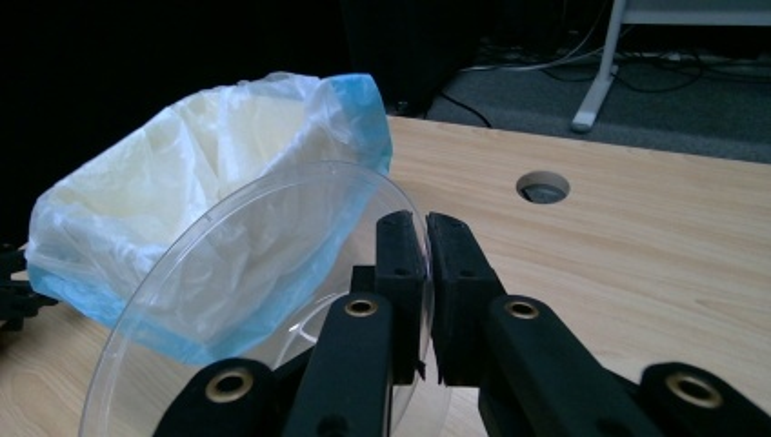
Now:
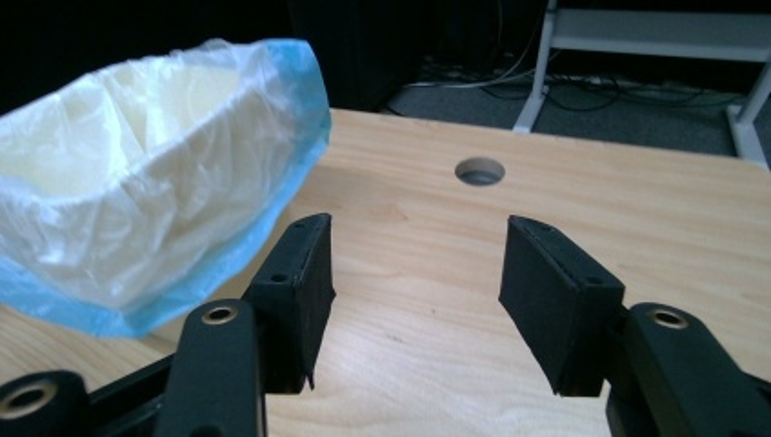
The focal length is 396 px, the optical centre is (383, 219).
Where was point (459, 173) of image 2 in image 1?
[520, 188]
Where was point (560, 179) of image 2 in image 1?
[632, 197]
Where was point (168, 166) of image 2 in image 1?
[242, 212]
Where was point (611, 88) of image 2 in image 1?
[693, 64]
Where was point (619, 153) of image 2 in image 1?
[701, 167]
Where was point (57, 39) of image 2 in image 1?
[134, 46]
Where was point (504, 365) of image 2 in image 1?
hidden
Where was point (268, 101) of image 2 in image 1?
[332, 134]
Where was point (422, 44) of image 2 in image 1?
[479, 26]
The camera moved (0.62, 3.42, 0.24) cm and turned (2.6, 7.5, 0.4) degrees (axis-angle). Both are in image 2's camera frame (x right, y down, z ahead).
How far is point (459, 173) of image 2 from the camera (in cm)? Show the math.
Same point in image 1: (520, 188)
Lens distortion: small
With the camera's turn undone = (520, 188) rotated by (-2.6, -7.5, -0.4) degrees = (464, 206)
Shift in y = 206 - 173 = 33 px
Pixels from centre = 206 - 219 = -13 px
Depth = (focal length * move down - pixels from centre * move ahead) / shift = (396 * 3.42 - (-13) * 0.24) / 33 = (1354.32 - (-3.12)) / 33 = 1357.44 / 33 = 41.1 cm
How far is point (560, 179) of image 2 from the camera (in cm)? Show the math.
Same point in image 1: (632, 197)
Lens distortion: small
With the camera's turn undone = (632, 197) rotated by (-2.6, -7.5, -0.4) degrees = (564, 214)
Shift in y = 214 - 179 = 35 px
Pixels from centre = 214 - 219 = -5 px
Depth = (focal length * move down - pixels from centre * move ahead) / shift = (396 * 3.42 - (-5) * 0.24) / 35 = (1354.32 - (-1.2)) / 35 = 1355.52 / 35 = 38.7 cm
